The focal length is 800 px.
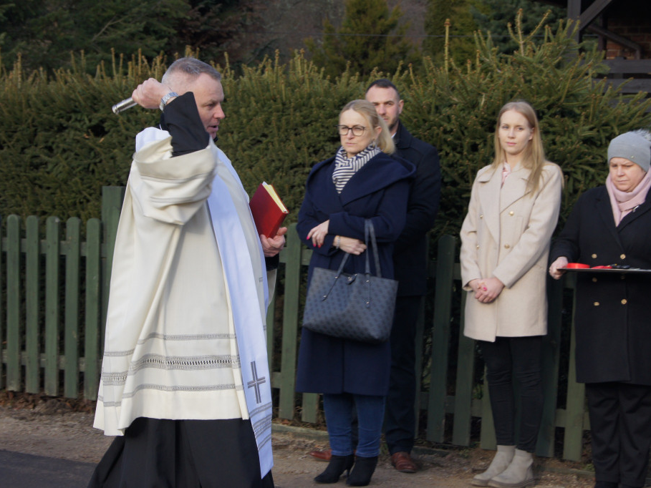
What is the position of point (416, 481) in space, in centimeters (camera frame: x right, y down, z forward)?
(52, 135, 453)

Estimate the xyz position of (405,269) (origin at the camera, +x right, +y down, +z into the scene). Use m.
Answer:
(0.46, 0.15, 4.59)

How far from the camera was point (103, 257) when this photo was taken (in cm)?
576

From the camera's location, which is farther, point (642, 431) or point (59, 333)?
point (59, 333)

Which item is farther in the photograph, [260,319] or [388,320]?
[388,320]

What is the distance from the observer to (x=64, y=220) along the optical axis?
20.6 feet

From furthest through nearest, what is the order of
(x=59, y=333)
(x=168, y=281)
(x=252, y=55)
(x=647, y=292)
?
(x=252, y=55) → (x=59, y=333) → (x=647, y=292) → (x=168, y=281)

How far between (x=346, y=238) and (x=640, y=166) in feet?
5.08

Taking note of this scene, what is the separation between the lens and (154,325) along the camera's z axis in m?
2.85

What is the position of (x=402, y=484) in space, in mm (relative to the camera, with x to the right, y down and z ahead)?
(435, 1351, 4488)

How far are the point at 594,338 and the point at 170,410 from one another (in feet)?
7.66

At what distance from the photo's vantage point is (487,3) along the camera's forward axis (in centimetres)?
1810

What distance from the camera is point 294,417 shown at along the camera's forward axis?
17.7 ft

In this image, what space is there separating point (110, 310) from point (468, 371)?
2.54 meters

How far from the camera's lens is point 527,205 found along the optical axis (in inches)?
169

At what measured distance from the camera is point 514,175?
435 cm

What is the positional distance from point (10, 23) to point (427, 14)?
1592cm

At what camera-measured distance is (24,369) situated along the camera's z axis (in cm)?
622

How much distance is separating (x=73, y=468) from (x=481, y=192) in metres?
2.87

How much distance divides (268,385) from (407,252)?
5.91 feet

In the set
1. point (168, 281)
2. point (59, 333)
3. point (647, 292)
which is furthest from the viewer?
point (59, 333)

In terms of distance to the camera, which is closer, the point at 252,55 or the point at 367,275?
the point at 367,275

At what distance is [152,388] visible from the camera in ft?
9.42
